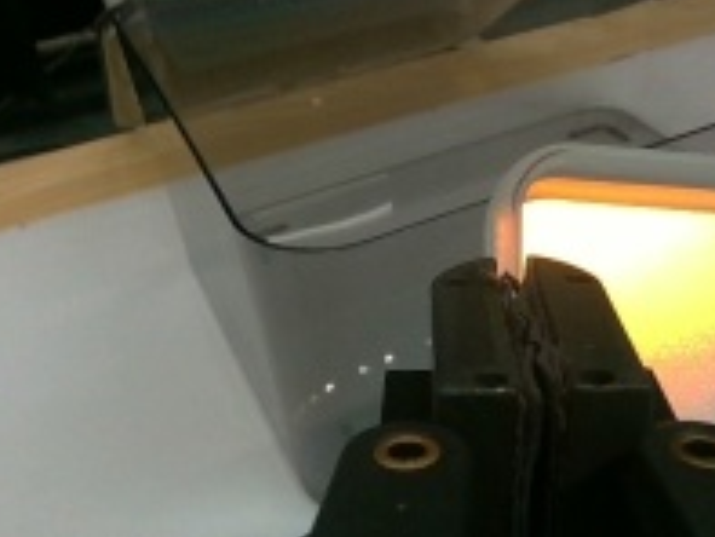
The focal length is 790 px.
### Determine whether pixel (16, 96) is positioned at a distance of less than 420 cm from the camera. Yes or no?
yes

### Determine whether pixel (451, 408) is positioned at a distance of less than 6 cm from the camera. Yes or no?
no

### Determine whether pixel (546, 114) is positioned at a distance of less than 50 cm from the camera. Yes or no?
yes

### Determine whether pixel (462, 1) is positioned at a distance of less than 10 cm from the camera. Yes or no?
no

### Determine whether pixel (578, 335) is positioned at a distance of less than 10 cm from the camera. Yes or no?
yes

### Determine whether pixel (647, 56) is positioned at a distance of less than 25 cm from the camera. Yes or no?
no

